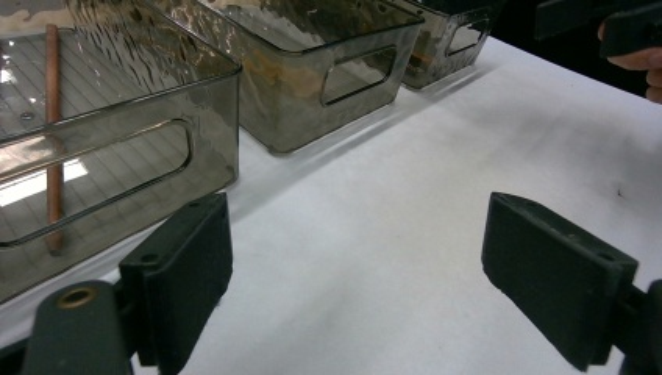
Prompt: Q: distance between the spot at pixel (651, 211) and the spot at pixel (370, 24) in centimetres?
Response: 28.3 cm.

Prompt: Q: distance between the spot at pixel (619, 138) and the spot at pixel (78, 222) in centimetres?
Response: 47.5 cm.

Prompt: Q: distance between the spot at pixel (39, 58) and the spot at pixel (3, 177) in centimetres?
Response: 22.8 cm.

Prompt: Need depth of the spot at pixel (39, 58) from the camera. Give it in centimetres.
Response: 27.2 cm.

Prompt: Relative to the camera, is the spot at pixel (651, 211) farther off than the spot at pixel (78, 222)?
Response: Yes.

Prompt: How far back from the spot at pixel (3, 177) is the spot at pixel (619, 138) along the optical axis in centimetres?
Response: 24.8 cm.

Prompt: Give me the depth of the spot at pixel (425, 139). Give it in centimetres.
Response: 29.2 cm.

